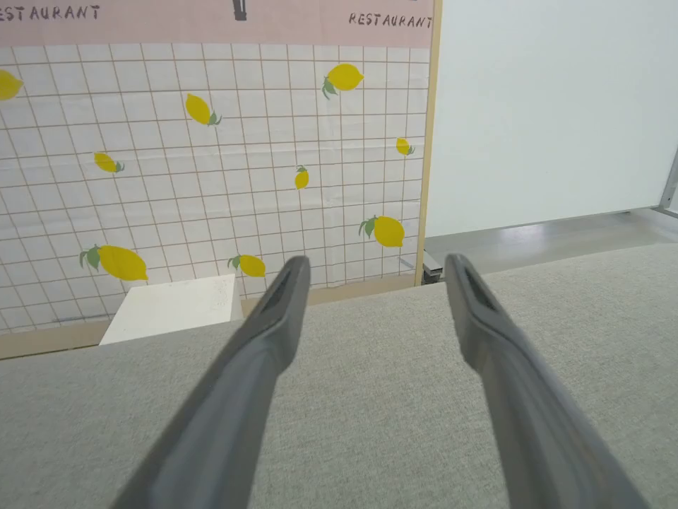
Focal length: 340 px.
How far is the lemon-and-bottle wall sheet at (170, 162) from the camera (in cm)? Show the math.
Actual size ≈ 46.7 cm
Edges: (167, 44), (173, 280)
Apparent size = sqrt((173 - 167)^2 + (280 - 44)^2) = 236 px
Distance from the camera = focal length * actual size / apparent size = 340 * 46.7 / 236 = 67.3 cm
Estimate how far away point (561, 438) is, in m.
0.06
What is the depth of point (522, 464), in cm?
6.4
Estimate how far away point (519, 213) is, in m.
1.19
